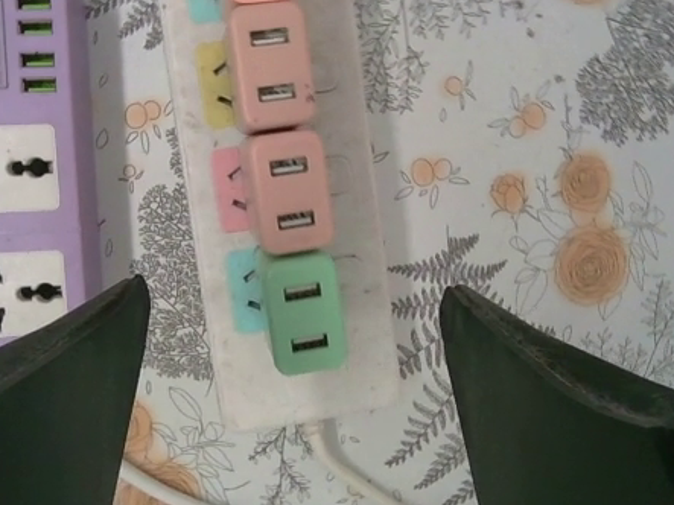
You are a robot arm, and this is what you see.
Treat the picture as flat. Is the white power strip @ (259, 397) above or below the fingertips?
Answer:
below
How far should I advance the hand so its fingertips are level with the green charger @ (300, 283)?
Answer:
3.2 centimeters
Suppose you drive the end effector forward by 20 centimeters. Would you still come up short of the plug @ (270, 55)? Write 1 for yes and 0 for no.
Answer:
0
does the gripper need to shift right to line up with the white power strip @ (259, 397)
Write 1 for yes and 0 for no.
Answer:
0
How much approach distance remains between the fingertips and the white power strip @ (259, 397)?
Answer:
2.3 centimeters
